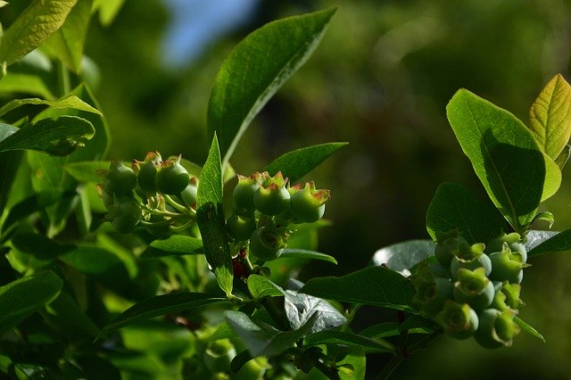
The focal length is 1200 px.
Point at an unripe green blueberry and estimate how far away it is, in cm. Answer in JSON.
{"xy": [496, 328], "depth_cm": 31.0}
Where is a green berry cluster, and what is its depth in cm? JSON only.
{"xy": [473, 287], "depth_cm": 30.7}
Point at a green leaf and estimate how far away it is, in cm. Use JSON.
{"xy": [214, 219], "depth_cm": 33.4}
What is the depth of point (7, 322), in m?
0.361
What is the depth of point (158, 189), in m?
0.352
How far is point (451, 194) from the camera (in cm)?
35.1
